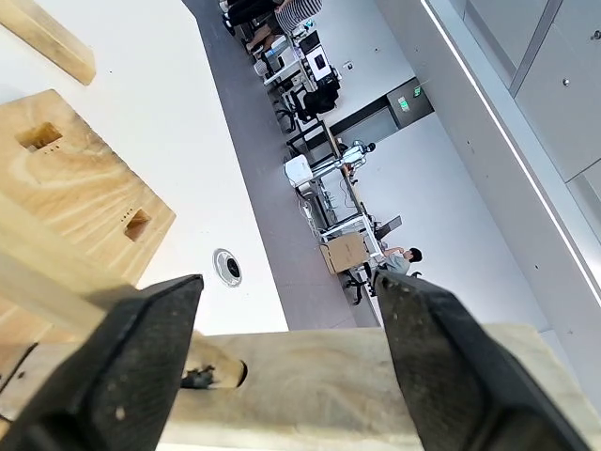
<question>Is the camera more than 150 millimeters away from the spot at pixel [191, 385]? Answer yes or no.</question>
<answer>No.</answer>
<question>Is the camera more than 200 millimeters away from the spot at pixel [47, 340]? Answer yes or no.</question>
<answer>No.</answer>
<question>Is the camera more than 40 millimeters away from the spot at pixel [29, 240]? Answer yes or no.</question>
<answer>Yes.</answer>
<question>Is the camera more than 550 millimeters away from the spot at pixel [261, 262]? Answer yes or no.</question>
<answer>No.</answer>
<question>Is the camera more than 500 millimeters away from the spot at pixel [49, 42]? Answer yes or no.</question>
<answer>No.</answer>
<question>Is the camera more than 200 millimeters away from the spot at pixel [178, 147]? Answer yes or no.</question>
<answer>Yes.</answer>
